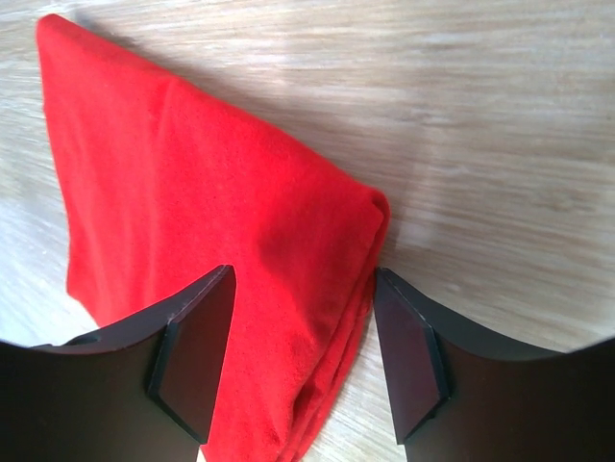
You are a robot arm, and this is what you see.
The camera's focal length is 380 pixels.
Any idea how far the surface at <256, 75> is from the surface at <11, 182>, in inches? Round it. Just the number.
15
Find the distance between the surface at <11, 182> and the camera. Use inches. Round it. Just the number.
16
Which is farther away in this picture, the surface at <162, 86> or the surface at <492, 114>?
surface at <162, 86>
Give an estimate of the distance between the surface at <492, 114> and the surface at <157, 38>. Use inches. Round it. Just the number.
7
